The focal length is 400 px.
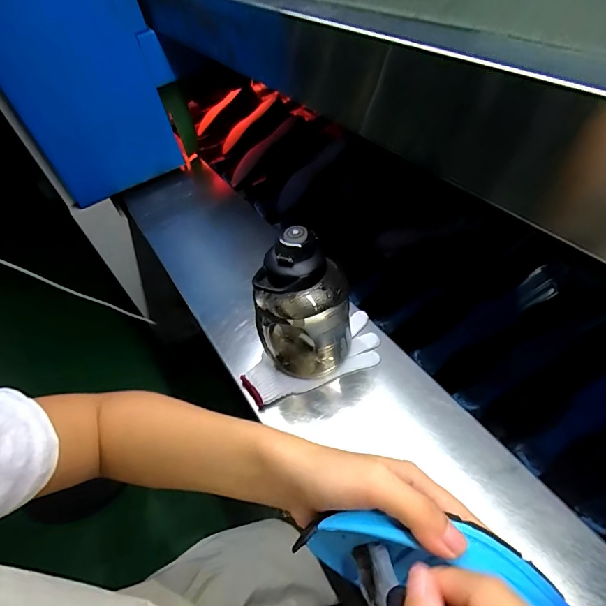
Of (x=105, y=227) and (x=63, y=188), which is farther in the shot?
(x=105, y=227)

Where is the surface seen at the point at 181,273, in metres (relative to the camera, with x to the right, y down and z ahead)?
(-0.252, -0.062, 0.826)

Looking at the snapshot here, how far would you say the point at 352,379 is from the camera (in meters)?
0.594

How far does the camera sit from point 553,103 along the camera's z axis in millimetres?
549

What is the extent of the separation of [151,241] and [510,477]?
815 millimetres

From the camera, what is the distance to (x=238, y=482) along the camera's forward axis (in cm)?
26.6

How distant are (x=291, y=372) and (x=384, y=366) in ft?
0.461

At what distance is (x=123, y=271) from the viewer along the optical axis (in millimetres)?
1201

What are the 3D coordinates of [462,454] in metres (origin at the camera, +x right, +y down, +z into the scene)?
(0.200, 0.190, 0.497)

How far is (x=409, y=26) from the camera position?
346 millimetres

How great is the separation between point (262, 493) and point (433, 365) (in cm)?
45.5

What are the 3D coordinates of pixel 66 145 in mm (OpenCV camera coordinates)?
(-520, -346, 873)

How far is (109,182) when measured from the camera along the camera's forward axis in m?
0.964

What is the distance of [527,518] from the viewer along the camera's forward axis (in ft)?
1.455

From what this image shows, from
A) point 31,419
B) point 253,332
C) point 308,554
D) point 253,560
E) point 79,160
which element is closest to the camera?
point 31,419

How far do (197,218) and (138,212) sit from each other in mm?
160

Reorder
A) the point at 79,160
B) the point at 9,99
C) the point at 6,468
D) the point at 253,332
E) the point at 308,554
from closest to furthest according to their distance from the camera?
the point at 6,468 → the point at 308,554 → the point at 253,332 → the point at 9,99 → the point at 79,160

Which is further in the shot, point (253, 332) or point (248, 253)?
point (248, 253)

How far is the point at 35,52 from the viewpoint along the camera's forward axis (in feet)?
1.954

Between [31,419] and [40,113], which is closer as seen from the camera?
[31,419]

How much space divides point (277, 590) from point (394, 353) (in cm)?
34.3

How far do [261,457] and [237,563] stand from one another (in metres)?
0.254

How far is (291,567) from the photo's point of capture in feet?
1.503
